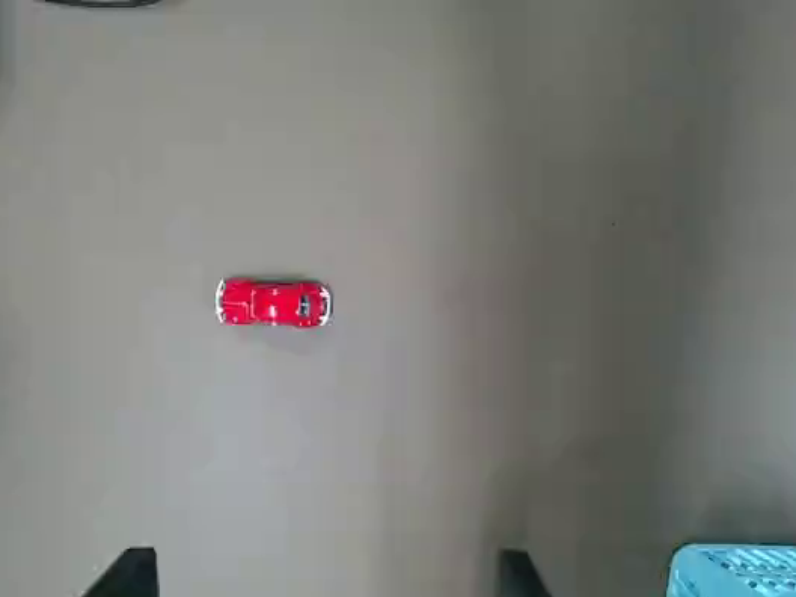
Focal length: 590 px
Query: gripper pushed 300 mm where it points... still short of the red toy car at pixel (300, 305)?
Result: yes
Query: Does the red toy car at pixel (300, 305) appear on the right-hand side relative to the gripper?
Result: no
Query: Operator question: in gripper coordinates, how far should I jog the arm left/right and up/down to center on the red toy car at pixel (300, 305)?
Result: left: 60 mm, then up: 60 mm
